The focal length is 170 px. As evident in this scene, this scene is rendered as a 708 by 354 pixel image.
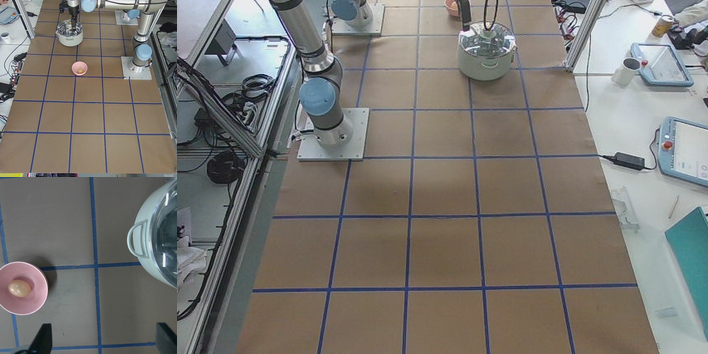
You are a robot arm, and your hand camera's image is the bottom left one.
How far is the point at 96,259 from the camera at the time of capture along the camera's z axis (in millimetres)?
455

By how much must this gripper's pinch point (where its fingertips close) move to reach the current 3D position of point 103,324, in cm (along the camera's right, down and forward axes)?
(3.0, 10.9, 32.5)

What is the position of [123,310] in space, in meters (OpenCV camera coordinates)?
(0.100, 0.128, 0.477)

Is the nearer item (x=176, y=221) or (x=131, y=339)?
(x=176, y=221)

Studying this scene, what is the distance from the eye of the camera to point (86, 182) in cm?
42.3

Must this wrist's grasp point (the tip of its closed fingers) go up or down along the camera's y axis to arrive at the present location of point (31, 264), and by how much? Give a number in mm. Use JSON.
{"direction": "up", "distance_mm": 60}

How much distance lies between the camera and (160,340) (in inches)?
5.35

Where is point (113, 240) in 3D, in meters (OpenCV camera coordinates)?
(0.065, -0.066, 0.445)

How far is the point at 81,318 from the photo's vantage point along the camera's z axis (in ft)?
1.59

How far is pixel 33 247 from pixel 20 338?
27.2 cm

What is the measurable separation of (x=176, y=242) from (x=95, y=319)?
0.29m

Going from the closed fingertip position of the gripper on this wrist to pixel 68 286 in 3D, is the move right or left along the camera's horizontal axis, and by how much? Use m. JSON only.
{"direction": "left", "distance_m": 0.069}

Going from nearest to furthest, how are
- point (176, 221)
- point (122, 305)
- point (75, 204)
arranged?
point (176, 221), point (75, 204), point (122, 305)

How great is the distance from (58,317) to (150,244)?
0.32 m

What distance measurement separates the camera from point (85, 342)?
1.626 feet

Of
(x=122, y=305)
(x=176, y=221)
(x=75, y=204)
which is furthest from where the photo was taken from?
(x=122, y=305)

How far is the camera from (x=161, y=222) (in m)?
0.38

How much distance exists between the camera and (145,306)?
473mm

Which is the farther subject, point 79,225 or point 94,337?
point 94,337

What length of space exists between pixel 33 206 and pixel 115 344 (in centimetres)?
44.1

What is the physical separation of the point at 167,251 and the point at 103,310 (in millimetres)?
231

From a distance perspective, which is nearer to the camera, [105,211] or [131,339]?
[105,211]

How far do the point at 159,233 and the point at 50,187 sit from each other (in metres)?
0.29

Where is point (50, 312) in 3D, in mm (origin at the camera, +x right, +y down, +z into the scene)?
(-108, 133, 484)

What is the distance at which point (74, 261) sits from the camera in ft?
1.50

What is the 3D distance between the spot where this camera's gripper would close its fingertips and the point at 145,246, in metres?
0.22

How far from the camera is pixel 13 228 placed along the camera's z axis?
17.60 inches
